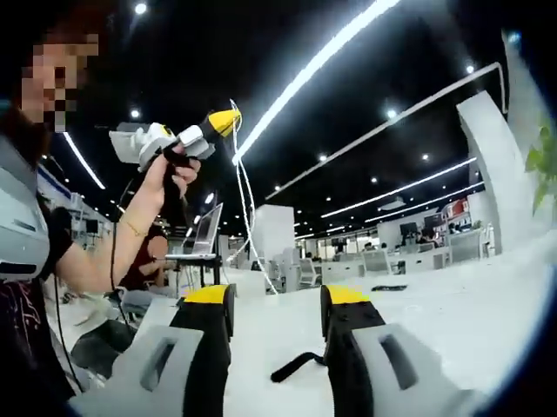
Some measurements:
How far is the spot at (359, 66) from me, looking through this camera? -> 1557 millimeters
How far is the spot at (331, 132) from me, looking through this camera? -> 2797 millimeters
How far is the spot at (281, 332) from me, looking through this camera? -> 332 millimeters
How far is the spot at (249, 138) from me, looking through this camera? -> 2493 millimeters
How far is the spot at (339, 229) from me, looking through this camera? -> 5164 millimeters
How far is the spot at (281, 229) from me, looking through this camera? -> 4969 millimeters
